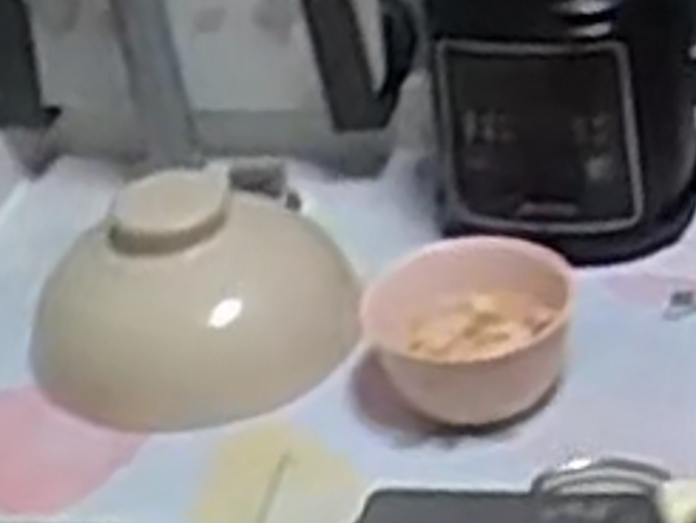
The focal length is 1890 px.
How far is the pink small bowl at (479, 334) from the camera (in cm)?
105.7
